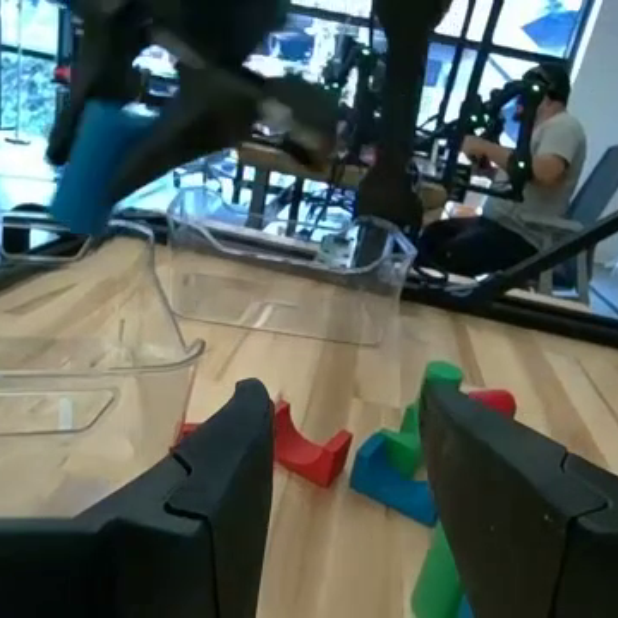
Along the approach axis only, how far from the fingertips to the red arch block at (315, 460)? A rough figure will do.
0.19 m
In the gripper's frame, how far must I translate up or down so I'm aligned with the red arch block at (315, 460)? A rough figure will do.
0.14 m down
